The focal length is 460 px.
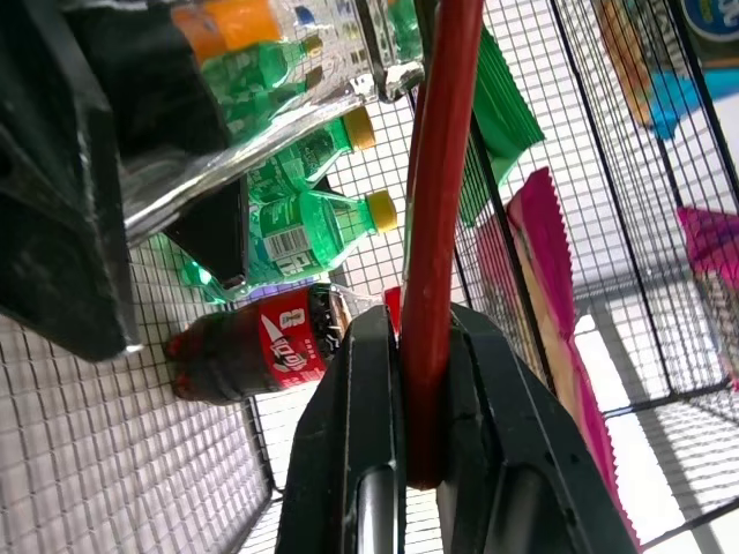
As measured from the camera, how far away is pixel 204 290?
13.21 inches

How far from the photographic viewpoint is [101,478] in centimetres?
20.4

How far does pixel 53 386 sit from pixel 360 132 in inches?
9.18

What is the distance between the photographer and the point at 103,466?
0.207 metres

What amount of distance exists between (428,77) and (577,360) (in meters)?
0.151

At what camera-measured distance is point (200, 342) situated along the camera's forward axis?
276 mm

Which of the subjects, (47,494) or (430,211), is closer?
(430,211)

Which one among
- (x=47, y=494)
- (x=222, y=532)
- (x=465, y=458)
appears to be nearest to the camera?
(x=465, y=458)

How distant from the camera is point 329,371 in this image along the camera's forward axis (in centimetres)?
7.3

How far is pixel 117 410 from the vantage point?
227 millimetres

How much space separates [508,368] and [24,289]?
74 mm

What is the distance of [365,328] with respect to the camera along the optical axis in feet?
0.267

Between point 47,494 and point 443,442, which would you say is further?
point 47,494

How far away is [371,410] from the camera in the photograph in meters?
0.064

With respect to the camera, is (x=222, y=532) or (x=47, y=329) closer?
(x=47, y=329)

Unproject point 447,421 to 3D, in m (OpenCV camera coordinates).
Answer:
(0.012, 0.022, 0.067)

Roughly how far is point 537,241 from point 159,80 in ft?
0.516

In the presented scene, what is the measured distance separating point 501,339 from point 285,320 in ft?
0.658

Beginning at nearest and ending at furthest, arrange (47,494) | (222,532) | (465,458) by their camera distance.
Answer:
(465,458), (47,494), (222,532)

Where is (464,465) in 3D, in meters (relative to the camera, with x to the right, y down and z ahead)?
(0.013, 0.025, 0.061)

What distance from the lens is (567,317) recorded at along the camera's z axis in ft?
0.595

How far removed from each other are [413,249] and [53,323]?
0.056 m

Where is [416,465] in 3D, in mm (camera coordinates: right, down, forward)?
(8, 29, 71)
